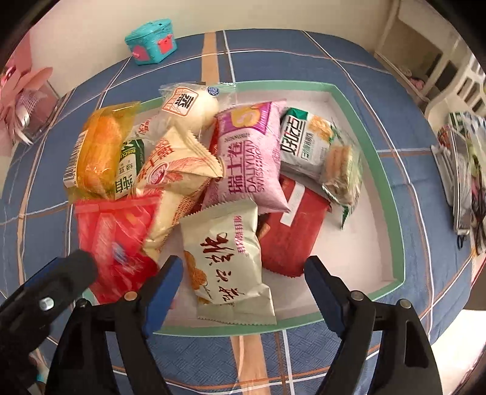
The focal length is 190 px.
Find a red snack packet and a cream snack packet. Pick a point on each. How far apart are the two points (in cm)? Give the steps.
Red snack packet: pixel (287, 236), depth ≈ 12.9 cm
Cream snack packet: pixel (221, 247), depth ≈ 11.4 cm
Gap in the image plane ≈ 4.5 cm
Depth gap = 12.9 − 11.4 = 1.5 cm
Total distance = √(gap in the image plane² + depth gap²) = √(4.5² + 1.5²) = 4.7 cm
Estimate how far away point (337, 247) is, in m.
0.149
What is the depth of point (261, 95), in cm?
19.3
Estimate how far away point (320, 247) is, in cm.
15.0
